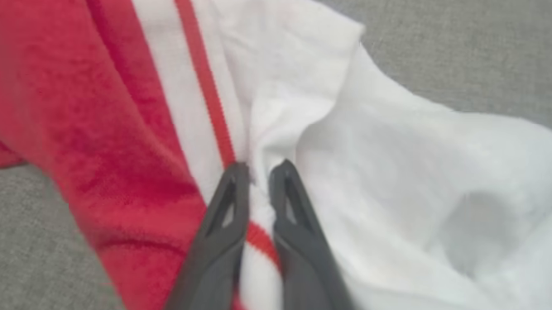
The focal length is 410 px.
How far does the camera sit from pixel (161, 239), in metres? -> approx. 0.094 m
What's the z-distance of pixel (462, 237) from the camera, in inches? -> approx. 3.7 in
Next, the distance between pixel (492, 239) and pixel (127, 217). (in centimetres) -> approx. 8.2 cm
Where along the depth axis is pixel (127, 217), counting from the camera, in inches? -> approx. 3.7 in
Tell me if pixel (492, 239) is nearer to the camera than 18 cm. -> yes
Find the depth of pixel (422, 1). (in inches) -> approx. 6.1 in
